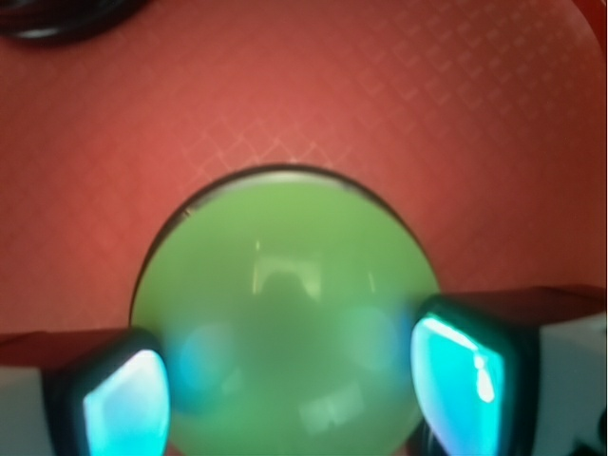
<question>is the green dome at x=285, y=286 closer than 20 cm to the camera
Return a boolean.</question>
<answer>True</answer>
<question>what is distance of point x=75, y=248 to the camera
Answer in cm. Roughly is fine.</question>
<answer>10 cm.</answer>
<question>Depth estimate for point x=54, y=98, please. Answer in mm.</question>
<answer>97 mm.</answer>
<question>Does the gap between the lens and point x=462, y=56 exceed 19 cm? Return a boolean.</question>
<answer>False</answer>
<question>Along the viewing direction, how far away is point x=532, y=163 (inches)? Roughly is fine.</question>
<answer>4 in.</answer>
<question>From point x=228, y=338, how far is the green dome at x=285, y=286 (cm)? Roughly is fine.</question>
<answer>2 cm.</answer>
